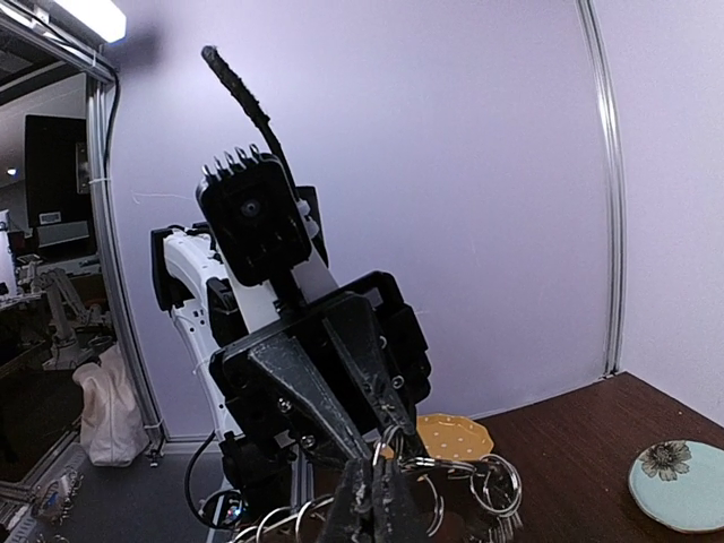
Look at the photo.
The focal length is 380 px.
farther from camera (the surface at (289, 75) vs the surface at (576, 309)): surface at (576, 309)
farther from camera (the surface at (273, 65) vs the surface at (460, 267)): surface at (460, 267)
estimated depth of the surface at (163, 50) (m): 0.550
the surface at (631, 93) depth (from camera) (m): 0.607
